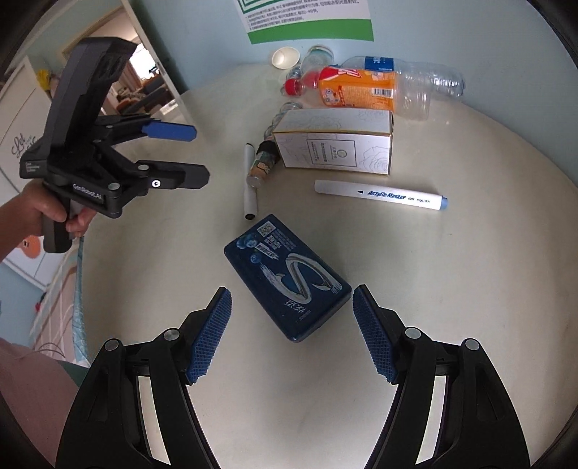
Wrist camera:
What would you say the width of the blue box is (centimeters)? 4.9 cm.
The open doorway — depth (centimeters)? 279.1 cm.
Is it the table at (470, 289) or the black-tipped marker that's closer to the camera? The table.
